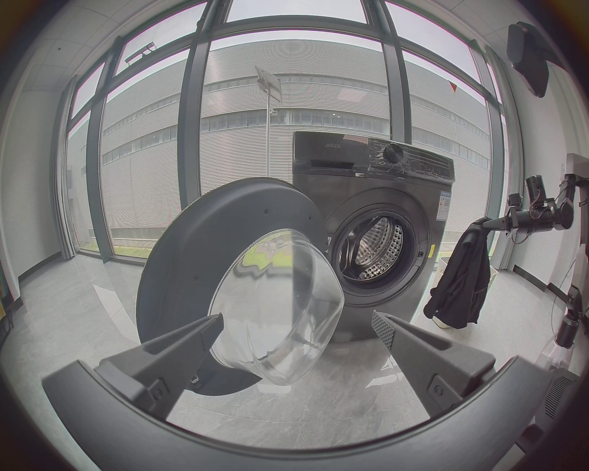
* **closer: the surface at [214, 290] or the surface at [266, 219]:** the surface at [214, 290]
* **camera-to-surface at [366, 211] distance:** 46.0 cm
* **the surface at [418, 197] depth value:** 43.4 cm
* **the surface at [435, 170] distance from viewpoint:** 39.7 cm
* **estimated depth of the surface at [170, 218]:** 106.3 cm
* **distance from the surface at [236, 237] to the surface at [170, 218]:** 126.4 cm
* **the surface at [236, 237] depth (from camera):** 19.7 cm
